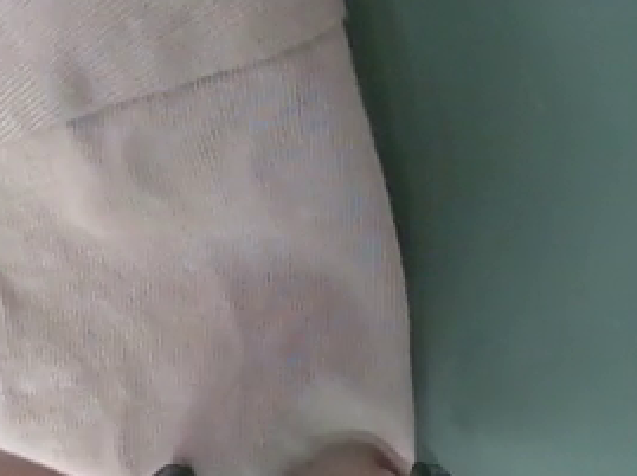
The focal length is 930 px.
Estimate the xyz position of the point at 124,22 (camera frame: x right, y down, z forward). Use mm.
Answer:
(-25, -27, 124)

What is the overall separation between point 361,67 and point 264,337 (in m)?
0.043

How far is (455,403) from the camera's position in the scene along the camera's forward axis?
152 mm

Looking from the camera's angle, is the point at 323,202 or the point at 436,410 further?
the point at 436,410

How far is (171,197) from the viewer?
0.134 meters

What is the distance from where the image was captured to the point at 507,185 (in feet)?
0.440

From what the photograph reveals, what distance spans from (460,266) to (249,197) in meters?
0.034

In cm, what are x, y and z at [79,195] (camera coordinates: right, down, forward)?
(-3.4, -0.6, 13.5)

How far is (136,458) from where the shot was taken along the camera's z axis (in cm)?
15.3

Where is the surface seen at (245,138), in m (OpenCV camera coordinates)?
(-0.010, -0.013, 0.129)

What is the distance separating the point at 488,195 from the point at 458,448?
0.154ft

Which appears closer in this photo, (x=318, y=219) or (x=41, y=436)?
(x=318, y=219)

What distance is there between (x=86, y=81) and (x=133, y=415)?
0.179ft

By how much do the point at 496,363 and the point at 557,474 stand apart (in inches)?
1.00

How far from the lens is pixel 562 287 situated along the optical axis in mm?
140

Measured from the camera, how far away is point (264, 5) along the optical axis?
0.121 metres

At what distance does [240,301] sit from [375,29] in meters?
0.044

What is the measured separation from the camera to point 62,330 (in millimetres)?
146

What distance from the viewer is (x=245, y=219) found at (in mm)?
134

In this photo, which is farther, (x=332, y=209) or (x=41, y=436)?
(x=41, y=436)

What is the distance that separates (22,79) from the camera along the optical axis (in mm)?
129
